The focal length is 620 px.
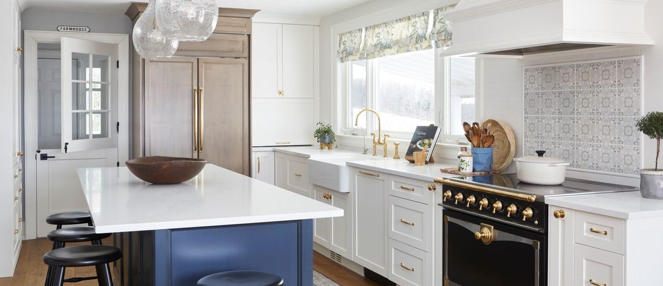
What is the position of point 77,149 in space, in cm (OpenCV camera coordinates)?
(-242, 6, 586)

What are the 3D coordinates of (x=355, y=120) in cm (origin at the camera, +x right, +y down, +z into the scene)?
(24, -23, 612)

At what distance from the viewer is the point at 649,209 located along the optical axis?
2.56 m

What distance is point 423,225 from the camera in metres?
3.89

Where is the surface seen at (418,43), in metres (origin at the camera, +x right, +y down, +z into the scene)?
(0.68, -0.78, 4.83)

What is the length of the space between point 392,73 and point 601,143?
96.8 inches

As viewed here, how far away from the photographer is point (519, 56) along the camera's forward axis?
3.77 meters

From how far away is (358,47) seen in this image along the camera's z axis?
5.81 m

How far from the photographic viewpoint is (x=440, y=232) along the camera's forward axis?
371 centimetres

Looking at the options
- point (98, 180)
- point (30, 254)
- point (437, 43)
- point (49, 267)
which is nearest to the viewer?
point (49, 267)

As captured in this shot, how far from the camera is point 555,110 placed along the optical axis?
3.65 metres

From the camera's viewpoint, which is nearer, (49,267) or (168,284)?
(168,284)

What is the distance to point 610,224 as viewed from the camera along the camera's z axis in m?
2.55

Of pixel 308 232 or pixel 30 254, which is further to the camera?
pixel 30 254

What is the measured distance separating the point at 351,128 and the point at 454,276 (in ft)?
9.21

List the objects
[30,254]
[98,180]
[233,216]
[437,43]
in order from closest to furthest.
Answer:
1. [233,216]
2. [98,180]
3. [437,43]
4. [30,254]

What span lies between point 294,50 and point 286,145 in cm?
101

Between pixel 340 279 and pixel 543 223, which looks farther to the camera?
pixel 340 279

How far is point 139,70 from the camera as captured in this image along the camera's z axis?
5898 mm

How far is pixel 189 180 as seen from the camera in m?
3.64

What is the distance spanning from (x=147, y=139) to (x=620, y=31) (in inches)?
170

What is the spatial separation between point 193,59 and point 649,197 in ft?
14.3

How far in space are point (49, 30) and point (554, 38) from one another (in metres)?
5.06
